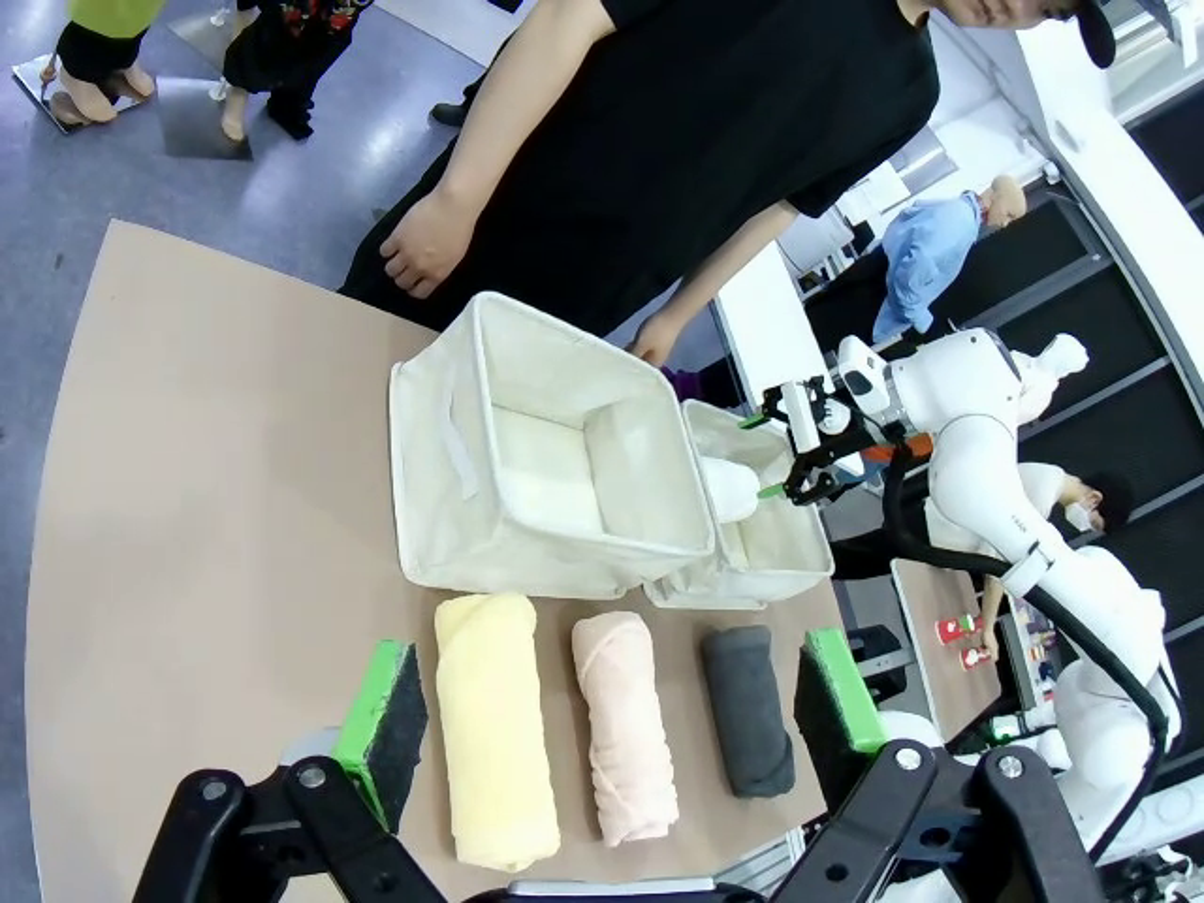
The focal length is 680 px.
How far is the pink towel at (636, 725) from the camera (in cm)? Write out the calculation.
Physical size: about 6.5 cm
Edge pixels: (591, 732), (662, 722)
Size in the image = sqrt((662 - 591)^2 + (732 - 722)^2) = 72 px
Distance from the camera = focal length * physical size / size in the image = 680 * 6.5 / 72 = 61.4 cm
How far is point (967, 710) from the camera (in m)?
1.96
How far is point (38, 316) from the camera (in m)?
1.04
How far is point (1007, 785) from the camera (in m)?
0.08
